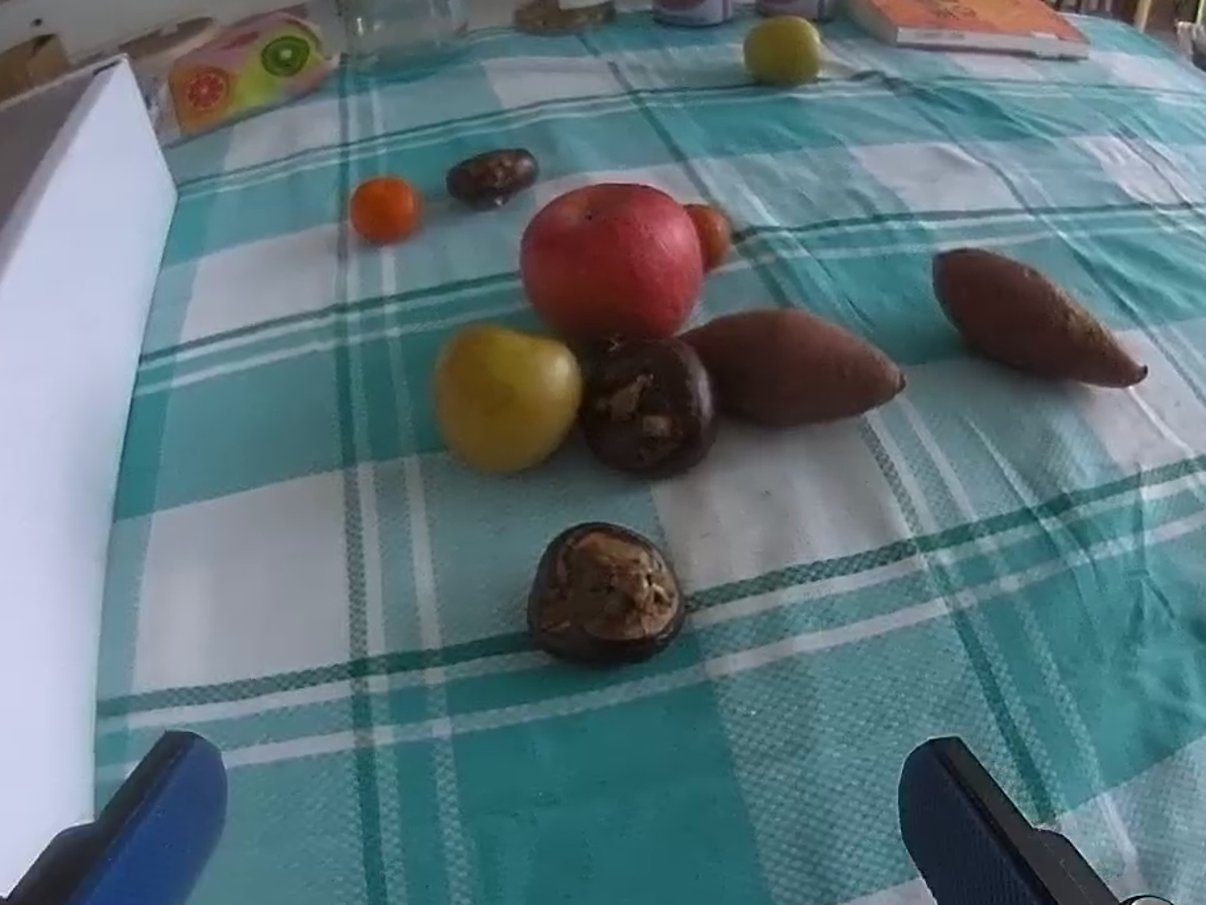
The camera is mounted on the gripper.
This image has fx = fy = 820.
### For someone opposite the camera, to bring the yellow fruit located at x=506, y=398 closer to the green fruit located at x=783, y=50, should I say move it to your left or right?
left

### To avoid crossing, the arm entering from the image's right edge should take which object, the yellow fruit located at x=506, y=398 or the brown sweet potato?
the brown sweet potato

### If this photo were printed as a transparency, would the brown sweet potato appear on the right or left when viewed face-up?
right

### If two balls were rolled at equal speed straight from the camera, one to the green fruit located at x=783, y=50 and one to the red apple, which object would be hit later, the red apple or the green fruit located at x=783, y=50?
the green fruit

